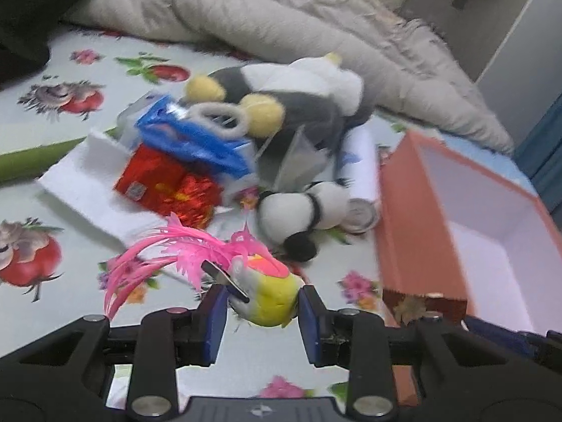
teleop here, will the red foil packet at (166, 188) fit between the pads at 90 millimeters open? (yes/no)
yes
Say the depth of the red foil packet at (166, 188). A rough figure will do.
That's 369 millimeters.
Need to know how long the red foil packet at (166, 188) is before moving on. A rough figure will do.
My estimate is 99 millimeters.
